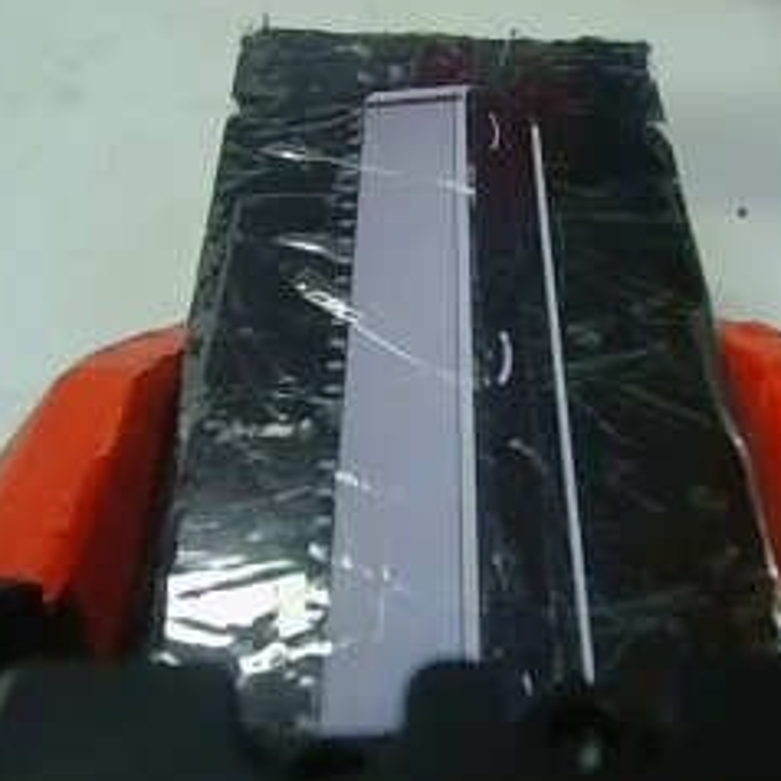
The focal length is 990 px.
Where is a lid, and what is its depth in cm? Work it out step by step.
Location: (461, 382)
Opposite edges: (182, 382), (720, 382)
Apparent size = 720 - 182 = 538 px
Real size ~ 5.8 cm
Distance = focal length * real size / apparent size = 990 * 5.8 / 538 = 10.7 cm
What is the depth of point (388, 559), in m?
0.093
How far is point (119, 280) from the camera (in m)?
0.138
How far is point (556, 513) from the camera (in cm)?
9.6
